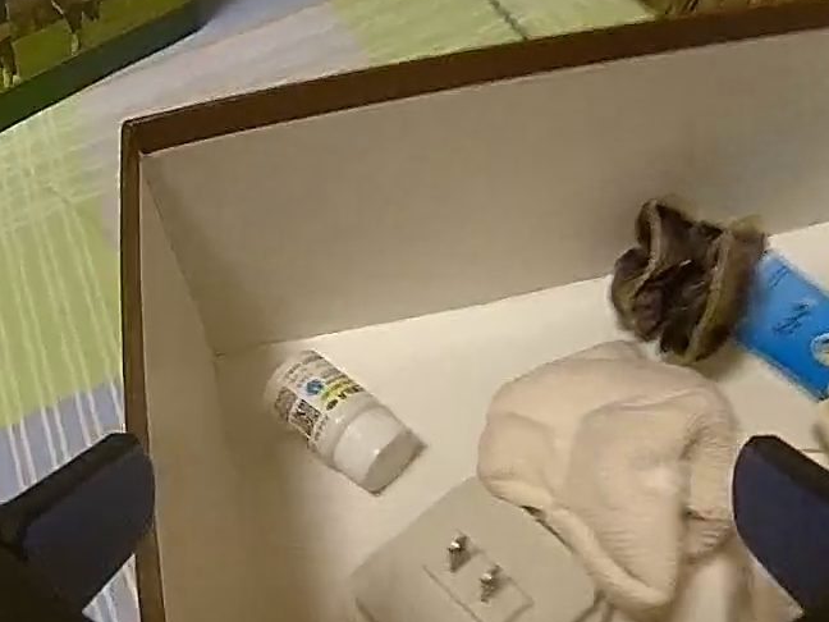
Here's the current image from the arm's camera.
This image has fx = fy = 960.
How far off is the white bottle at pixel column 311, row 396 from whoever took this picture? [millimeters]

308

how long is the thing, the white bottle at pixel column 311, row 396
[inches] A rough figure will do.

2

